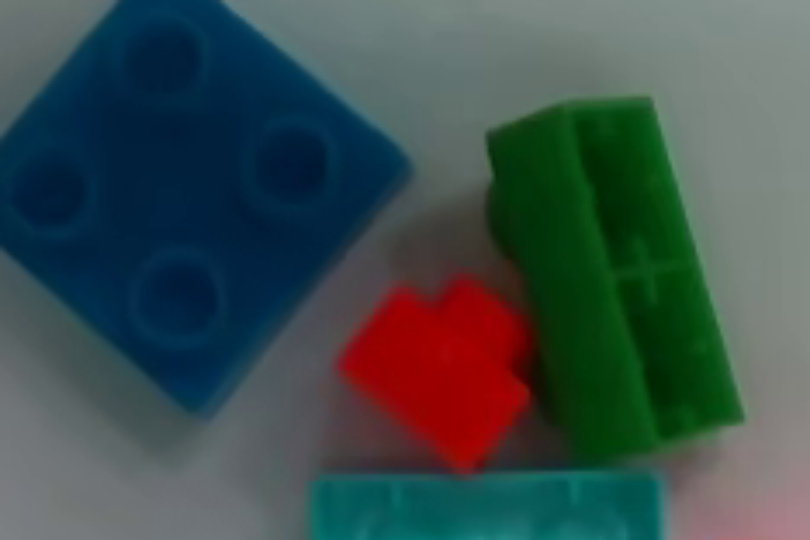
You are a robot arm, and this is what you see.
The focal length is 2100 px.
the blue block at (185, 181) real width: 31 mm
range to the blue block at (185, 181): 191 mm
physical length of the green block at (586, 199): 30 mm
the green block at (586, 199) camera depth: 183 mm
